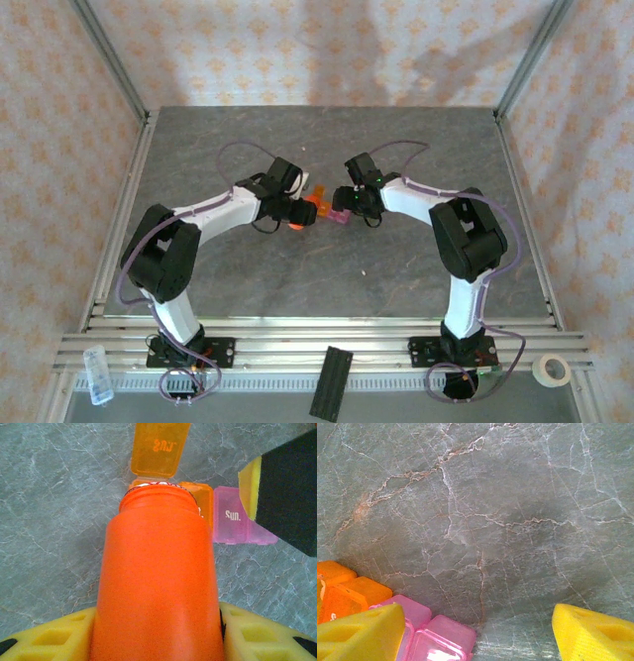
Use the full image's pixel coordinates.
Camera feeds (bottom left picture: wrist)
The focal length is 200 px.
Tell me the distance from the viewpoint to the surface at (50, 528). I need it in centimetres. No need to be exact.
Somewhere near 13cm.
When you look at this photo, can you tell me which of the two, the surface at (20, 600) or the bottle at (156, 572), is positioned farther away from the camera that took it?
My answer is the surface at (20, 600).
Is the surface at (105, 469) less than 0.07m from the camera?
nope
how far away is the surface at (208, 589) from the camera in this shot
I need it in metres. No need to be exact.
I'd estimate 0.07m.
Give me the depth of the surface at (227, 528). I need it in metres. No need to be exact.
About 0.14m from the camera.
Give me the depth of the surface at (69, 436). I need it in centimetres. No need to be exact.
It's roughly 13cm from the lens.
